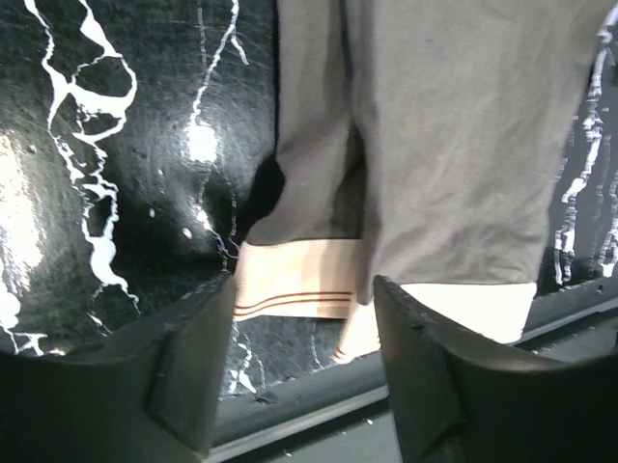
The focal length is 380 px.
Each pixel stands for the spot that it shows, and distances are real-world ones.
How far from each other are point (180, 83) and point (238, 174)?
0.039 meters

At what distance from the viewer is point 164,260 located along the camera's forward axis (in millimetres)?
146

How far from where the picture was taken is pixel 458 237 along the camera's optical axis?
0.195 meters

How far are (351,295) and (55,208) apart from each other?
4.61 inches

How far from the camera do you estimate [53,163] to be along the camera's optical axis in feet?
0.404

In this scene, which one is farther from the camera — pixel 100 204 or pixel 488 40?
pixel 488 40

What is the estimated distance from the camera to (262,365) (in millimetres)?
177

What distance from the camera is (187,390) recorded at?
9.4 centimetres

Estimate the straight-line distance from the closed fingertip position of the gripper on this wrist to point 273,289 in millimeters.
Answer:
20

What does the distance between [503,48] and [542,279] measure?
0.525ft

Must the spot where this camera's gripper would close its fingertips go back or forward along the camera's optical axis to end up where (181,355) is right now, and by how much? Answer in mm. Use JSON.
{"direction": "back", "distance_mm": 61}

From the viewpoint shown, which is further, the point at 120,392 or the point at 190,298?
the point at 190,298

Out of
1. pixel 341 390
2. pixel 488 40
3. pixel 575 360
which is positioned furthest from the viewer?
pixel 575 360

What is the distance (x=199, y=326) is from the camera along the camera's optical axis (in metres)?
0.103

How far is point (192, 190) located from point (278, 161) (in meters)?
0.036

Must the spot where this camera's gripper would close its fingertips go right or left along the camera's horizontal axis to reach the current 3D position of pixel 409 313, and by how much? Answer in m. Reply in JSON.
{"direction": "right", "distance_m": 0.030}

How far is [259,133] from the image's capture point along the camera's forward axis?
151mm

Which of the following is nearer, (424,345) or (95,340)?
(424,345)

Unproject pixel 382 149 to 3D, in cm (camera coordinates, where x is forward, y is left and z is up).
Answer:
(14.8, -2.9, 3.4)

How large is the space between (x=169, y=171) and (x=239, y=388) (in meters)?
0.103

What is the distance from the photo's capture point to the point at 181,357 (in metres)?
0.088

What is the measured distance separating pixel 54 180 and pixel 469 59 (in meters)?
0.178

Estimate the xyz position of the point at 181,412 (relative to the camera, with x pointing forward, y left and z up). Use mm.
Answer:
(90, 31, -43)

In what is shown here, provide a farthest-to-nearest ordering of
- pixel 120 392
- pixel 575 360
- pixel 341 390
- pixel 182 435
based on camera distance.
pixel 575 360
pixel 341 390
pixel 182 435
pixel 120 392

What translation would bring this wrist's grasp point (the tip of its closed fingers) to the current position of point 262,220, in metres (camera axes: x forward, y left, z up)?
(0.002, 0.017, 0.025)

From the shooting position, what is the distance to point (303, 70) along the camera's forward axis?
5.98 inches

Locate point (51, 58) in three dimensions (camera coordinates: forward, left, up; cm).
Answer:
(11.6, 8.1, 5.5)
